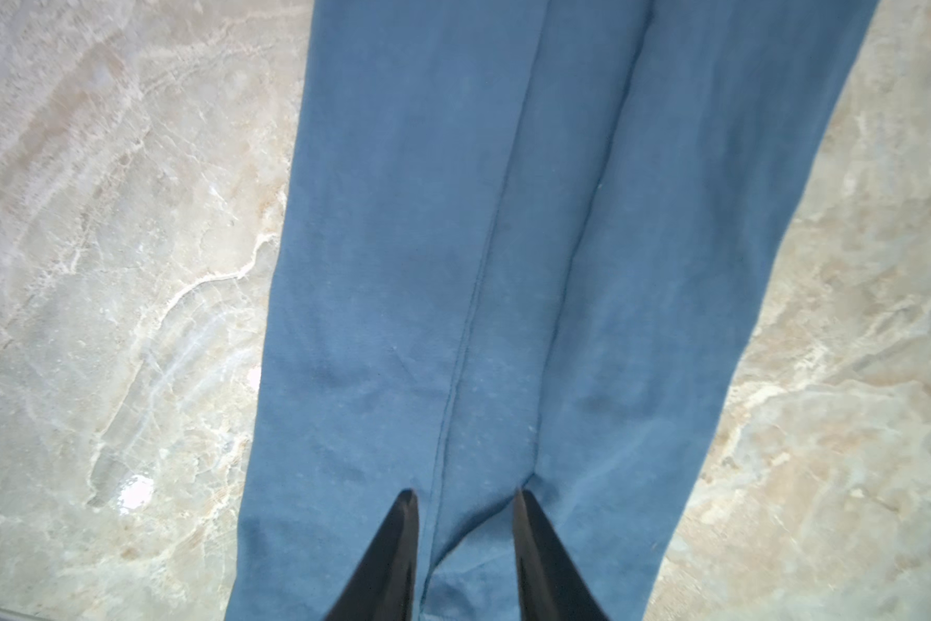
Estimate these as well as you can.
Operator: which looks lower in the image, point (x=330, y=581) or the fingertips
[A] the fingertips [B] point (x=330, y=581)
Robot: B
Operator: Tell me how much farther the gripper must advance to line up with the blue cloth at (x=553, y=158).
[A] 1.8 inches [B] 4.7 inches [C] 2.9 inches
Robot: B
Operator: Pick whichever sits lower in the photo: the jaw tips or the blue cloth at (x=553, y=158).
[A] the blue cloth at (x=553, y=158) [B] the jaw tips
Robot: B
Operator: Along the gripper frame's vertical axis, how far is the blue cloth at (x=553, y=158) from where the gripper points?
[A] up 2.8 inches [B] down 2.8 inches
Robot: A
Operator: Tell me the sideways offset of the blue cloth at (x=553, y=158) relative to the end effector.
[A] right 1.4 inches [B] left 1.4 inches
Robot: A
